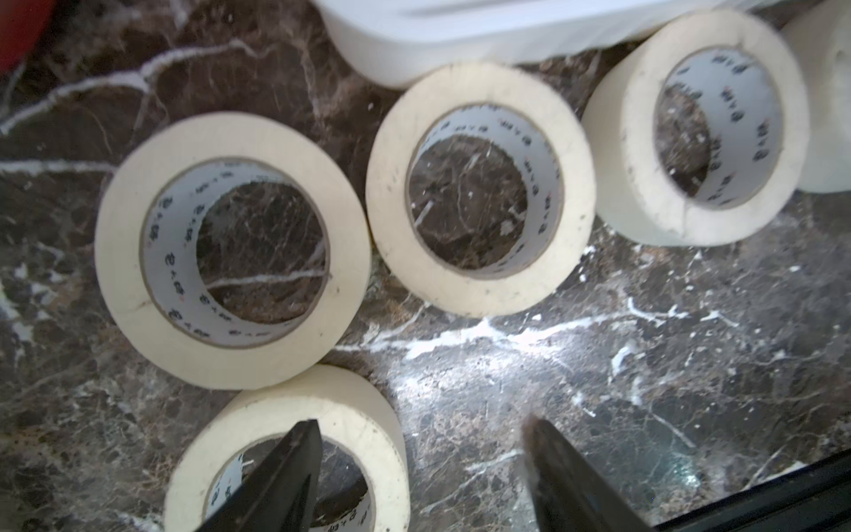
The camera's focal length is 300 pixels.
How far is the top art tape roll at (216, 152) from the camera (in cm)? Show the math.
True span ~ 11.5 cm
Edge pixels: (163, 368), (298, 133)
Span in pixels = sqrt((298 - 163)**2 + (368 - 133)**2) = 271 px
Depth = focal length * true span / span in pixels = 300 * 11.5 / 271 = 12.7 cm
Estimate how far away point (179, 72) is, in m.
0.159
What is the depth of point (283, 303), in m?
0.172
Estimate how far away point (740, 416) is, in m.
0.216
